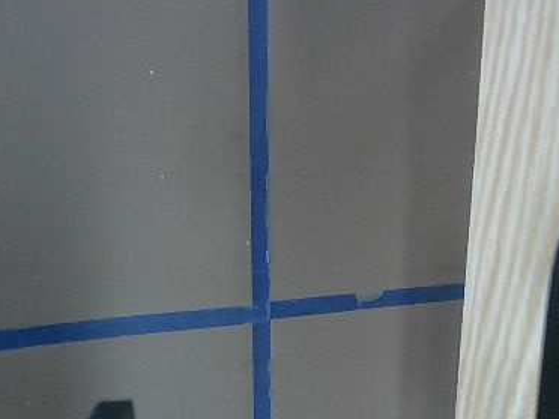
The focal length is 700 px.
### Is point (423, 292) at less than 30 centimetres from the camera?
no

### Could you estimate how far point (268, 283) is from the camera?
I'd say 36.5 centimetres.

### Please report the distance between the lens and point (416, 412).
I'd say 40.4 centimetres.

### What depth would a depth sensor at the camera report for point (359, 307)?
The camera is 38.3 centimetres from point (359, 307).

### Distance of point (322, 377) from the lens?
Its depth is about 38.2 centimetres.

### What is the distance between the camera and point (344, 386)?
Looks like 38.7 centimetres.

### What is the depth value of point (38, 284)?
The camera is 33.1 centimetres from point (38, 284).

